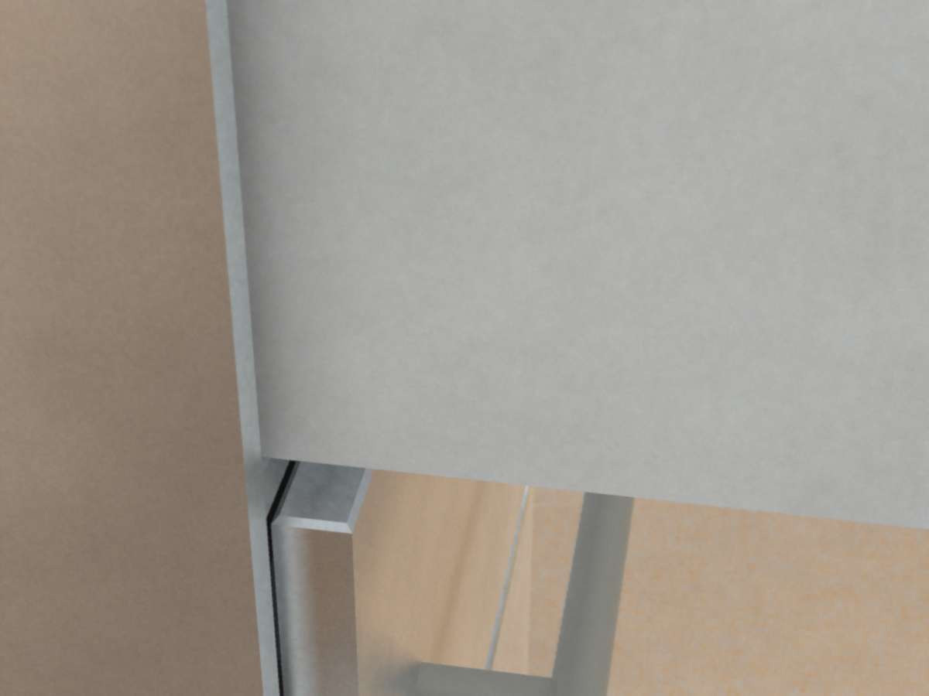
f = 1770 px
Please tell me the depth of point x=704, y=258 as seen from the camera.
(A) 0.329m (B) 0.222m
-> B
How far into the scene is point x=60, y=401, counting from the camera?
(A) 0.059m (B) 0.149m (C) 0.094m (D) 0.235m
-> D
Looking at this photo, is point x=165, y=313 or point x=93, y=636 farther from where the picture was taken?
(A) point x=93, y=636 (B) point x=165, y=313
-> A
